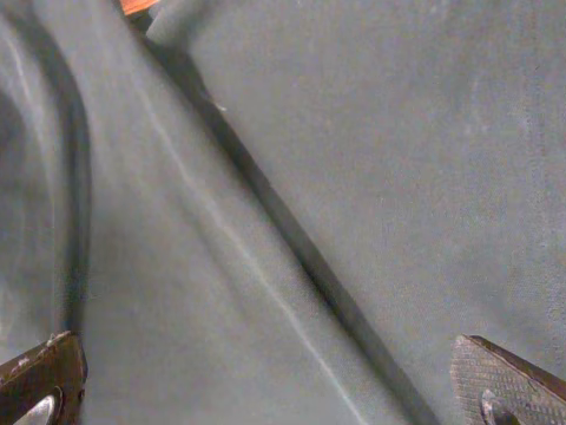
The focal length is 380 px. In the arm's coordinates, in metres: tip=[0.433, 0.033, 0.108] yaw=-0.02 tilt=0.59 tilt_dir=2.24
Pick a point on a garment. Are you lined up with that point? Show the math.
Garment: pixel (255, 189)
Where the gripper would land: (364, 280)
Error right in the image ~ -0.065 m
Error up in the image ~ 0.050 m
Image right, in the arm's axes = (cos(yaw), sin(yaw)) = (cos(-0.02), sin(-0.02)) = (1.000, -0.020)
Image up, in the arm's axes = (-sin(yaw), cos(yaw)) = (0.020, 1.000)
Move = error right * image right + error up * image up = -0.065 * (1.000, -0.020) + 0.050 * (0.020, 1.000) = (-0.064, 0.051) m
Goal = tip + move = (0.433, 0.033) + (-0.064, 0.051) = (0.369, 0.084) m
Length of the move = sqrt((-0.064)**2 + 0.051**2) = 0.082 m
Lined up (within 0.02 m)? 0.082 >= 0.02, so no
